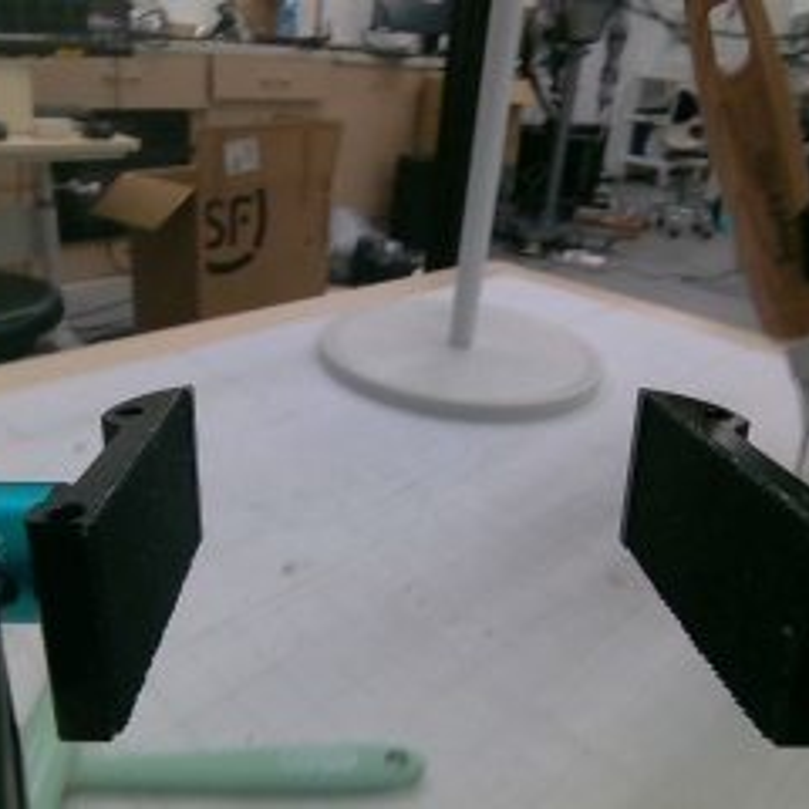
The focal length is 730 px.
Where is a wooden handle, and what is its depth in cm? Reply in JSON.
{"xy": [746, 109], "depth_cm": 21.4}
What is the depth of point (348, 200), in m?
3.374
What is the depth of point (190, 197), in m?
1.762
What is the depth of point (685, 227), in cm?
413.5
